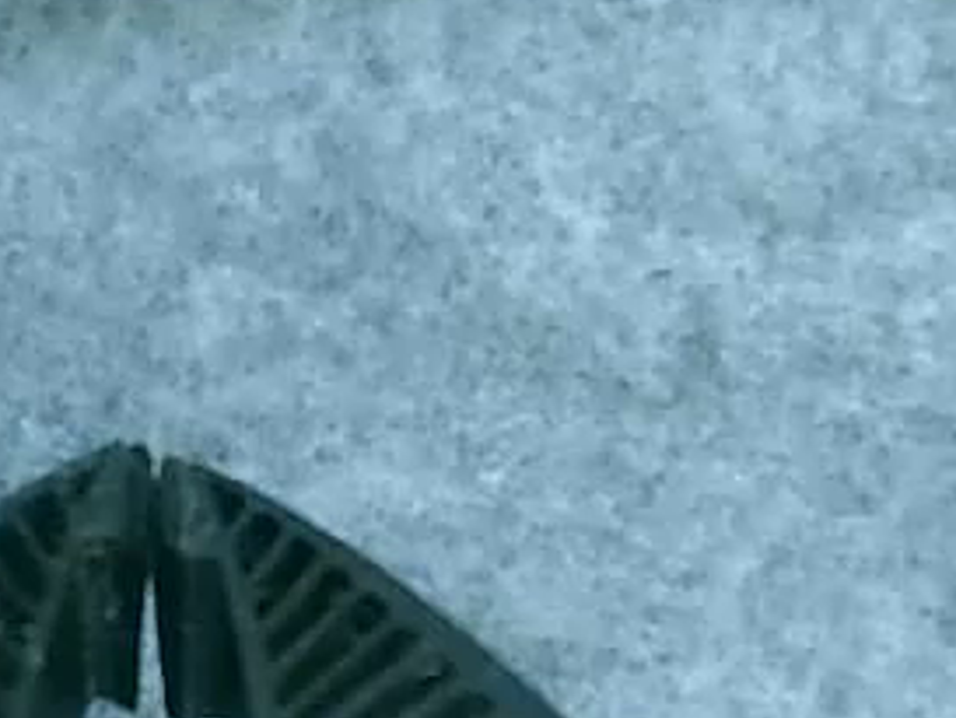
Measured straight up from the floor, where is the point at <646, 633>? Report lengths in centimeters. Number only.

0.0

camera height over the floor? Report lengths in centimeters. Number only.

13.8

